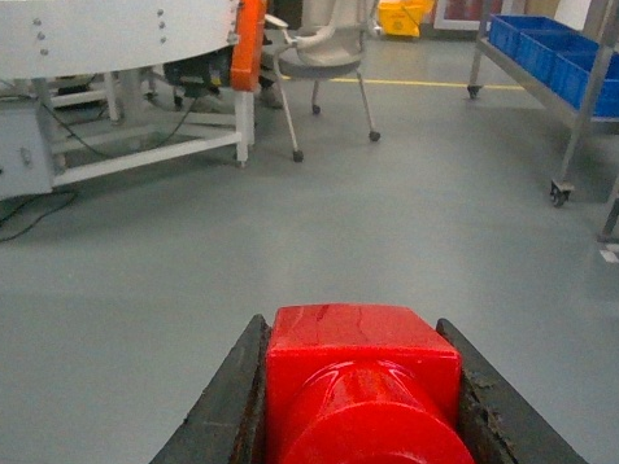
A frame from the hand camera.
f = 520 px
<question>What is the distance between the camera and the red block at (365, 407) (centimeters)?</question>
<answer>Roughly 6.9 cm from the viewpoint.</answer>
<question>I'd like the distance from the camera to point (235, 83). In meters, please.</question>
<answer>Estimated at 2.111 m.</answer>
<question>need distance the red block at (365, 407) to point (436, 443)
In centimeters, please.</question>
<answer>roughly 1.0 cm</answer>
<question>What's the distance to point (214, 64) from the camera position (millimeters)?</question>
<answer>2101 mm or so.</answer>
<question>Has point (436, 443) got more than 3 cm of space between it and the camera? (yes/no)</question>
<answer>yes</answer>
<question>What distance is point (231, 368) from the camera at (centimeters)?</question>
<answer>That's 7.9 cm.</answer>
